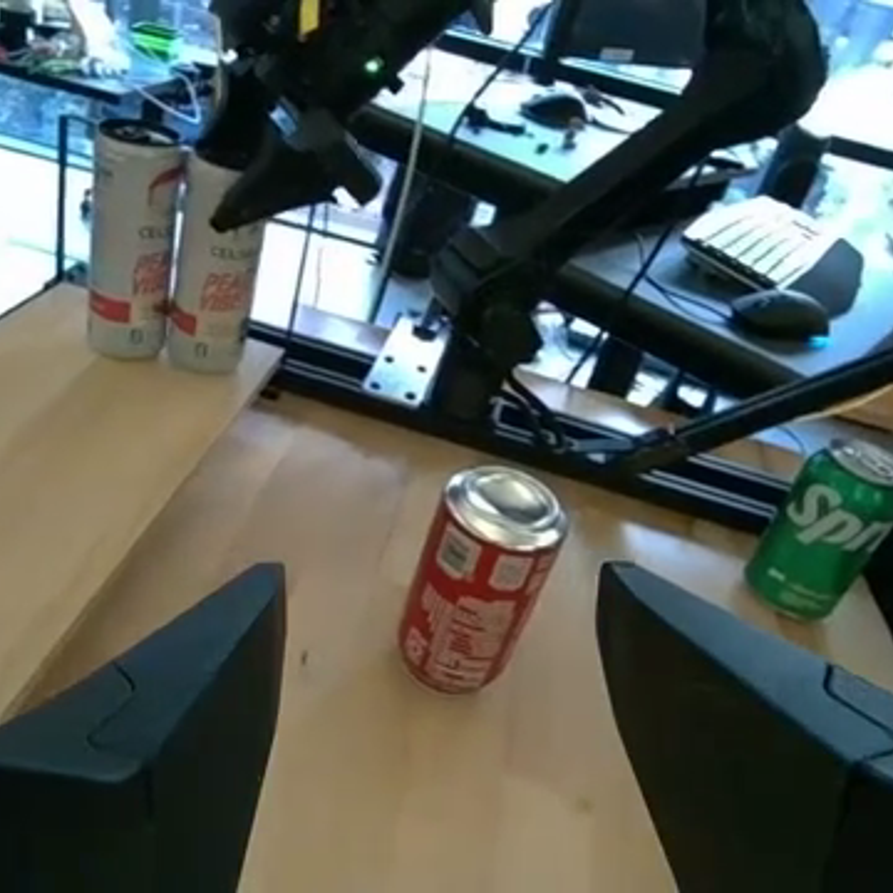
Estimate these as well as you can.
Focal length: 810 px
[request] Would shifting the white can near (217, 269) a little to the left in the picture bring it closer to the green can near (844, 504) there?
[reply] no
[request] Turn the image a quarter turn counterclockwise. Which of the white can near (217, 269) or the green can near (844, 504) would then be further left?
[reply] the white can
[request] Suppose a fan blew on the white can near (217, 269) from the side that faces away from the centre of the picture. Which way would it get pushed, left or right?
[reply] right
